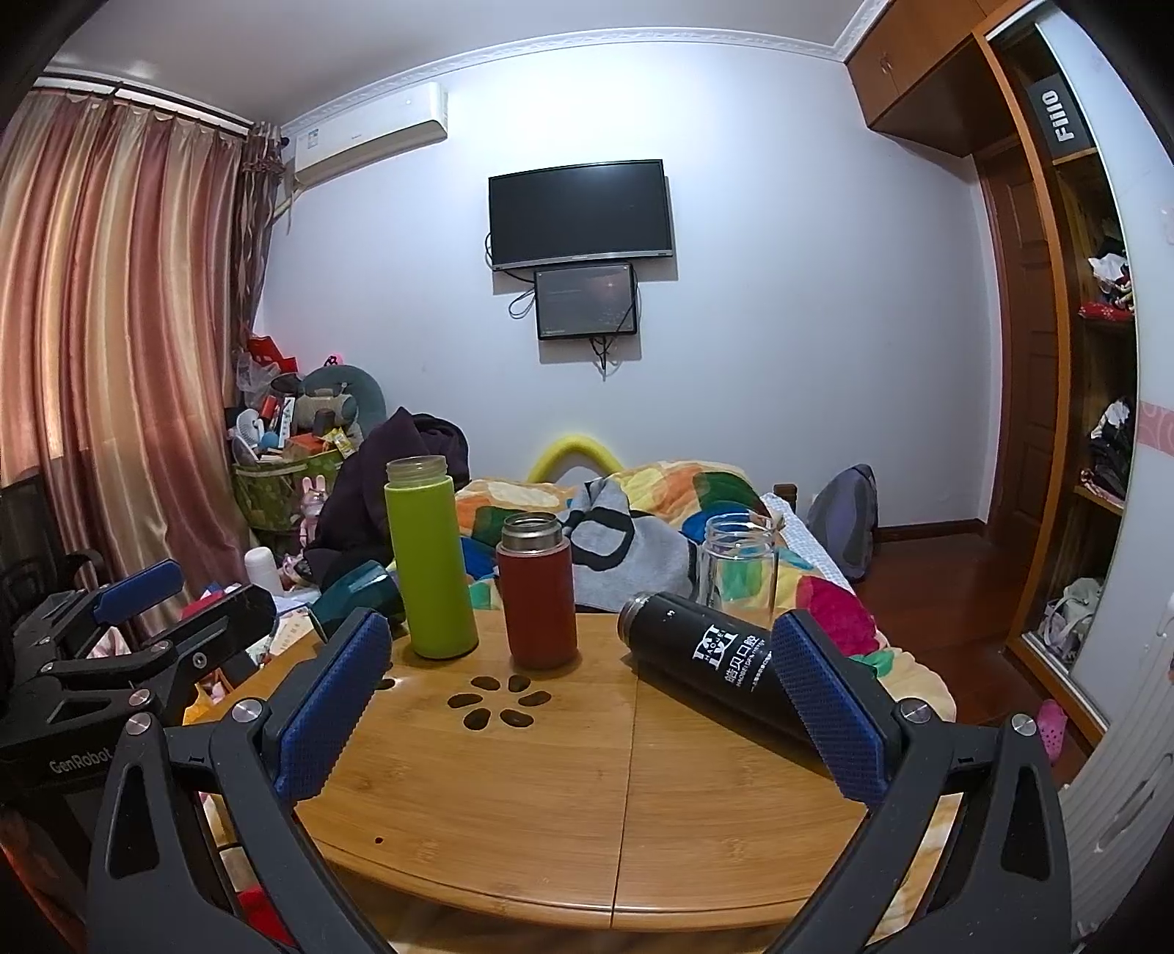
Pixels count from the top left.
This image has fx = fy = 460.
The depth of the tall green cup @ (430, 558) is 37.1cm.
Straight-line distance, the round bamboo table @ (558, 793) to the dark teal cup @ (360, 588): 28.4cm.
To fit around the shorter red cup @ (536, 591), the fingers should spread 6.0cm.
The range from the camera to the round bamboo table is 23.0cm.
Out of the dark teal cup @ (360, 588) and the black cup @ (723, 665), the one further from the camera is the dark teal cup.
